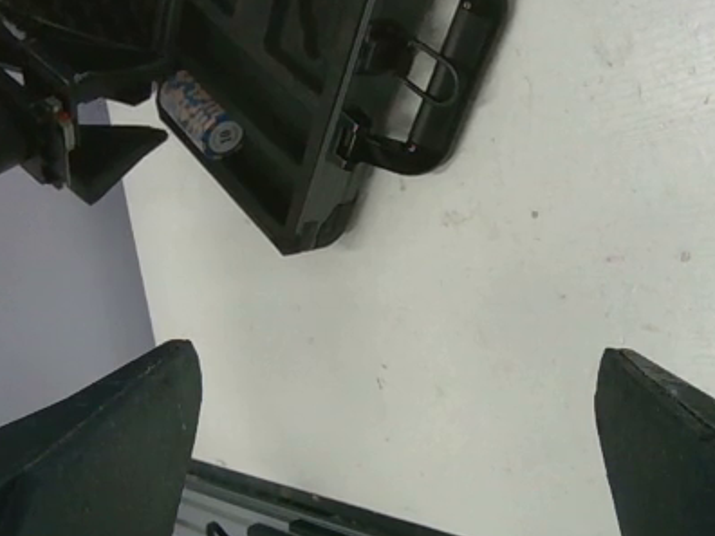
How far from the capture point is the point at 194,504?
871 millimetres

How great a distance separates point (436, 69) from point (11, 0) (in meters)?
0.374

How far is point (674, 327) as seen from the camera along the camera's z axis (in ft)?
1.304

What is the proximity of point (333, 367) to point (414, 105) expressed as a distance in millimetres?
239

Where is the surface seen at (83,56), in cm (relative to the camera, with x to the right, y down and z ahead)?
(-17.8, -13.9, 52.5)

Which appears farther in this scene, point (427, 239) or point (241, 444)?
point (241, 444)

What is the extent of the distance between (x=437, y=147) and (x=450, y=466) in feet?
0.738

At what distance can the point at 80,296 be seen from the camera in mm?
868

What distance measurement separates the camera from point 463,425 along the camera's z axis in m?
0.533

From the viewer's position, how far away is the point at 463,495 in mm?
547

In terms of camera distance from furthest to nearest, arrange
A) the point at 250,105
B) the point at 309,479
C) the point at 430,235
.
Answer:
the point at 309,479, the point at 250,105, the point at 430,235

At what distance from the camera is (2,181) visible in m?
0.822

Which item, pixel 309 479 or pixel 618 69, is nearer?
pixel 618 69

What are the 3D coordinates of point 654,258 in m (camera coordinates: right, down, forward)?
(0.155, -0.005, 0.399)

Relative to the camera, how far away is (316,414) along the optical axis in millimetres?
664

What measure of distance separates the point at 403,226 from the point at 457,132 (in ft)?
0.274

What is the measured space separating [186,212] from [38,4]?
0.731ft

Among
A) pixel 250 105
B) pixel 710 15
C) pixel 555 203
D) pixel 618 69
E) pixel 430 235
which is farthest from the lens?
pixel 250 105

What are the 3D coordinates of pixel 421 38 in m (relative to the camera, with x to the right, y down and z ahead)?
(0.039, -0.138, 0.467)

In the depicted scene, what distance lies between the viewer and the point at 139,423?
0.387ft

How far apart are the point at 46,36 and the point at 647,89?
38.4cm

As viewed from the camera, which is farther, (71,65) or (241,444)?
(241,444)

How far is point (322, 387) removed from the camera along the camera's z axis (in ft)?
2.133
